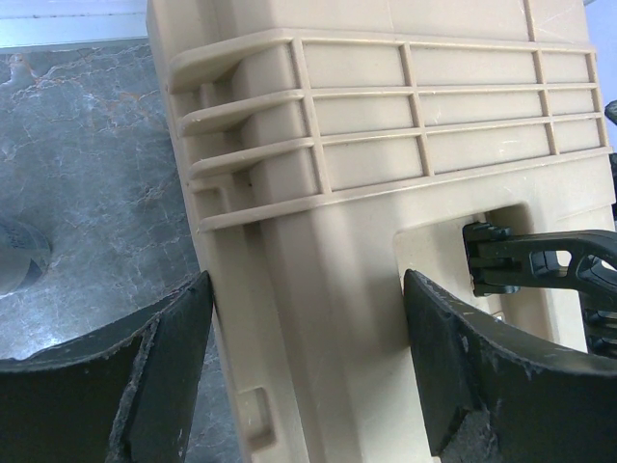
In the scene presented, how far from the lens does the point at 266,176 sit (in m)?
0.126

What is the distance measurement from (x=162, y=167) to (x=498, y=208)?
0.824ft

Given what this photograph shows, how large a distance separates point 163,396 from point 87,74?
283 millimetres

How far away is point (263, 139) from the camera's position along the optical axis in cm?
12.5

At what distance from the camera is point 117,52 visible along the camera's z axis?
0.294 metres

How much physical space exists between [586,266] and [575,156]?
0.074 meters

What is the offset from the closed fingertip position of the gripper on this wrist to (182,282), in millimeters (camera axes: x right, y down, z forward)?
(-105, 21, 158)

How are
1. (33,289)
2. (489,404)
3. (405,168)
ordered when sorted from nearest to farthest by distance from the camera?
1. (489,404)
2. (405,168)
3. (33,289)

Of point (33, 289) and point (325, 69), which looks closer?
point (325, 69)

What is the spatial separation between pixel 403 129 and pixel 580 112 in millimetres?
128

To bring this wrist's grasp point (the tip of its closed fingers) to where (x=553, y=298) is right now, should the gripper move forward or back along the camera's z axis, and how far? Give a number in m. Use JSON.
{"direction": "forward", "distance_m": 0.036}

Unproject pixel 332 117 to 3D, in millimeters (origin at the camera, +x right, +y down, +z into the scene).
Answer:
(6, -38, 125)

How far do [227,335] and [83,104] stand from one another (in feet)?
0.803

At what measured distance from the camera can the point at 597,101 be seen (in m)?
0.205

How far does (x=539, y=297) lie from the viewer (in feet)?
0.607

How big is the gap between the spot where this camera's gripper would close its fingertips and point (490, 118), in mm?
107

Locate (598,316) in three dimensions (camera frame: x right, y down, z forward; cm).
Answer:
(11.6, 3.4, 15.2)

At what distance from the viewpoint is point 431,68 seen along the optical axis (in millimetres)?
149

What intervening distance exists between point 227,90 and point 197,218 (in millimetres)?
47

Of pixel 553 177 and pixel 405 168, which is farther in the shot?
pixel 553 177

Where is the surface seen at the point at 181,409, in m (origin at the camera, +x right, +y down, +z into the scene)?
(-0.038, 0.051, 0.109)

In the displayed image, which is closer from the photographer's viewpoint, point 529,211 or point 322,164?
point 322,164

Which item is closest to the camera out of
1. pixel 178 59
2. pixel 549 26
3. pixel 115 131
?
pixel 178 59

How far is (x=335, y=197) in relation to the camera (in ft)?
0.401

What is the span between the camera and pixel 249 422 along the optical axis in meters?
0.137

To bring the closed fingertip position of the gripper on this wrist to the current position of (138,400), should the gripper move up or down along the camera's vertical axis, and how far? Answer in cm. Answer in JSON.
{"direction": "down", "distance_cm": 1.7}

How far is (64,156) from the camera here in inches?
10.81
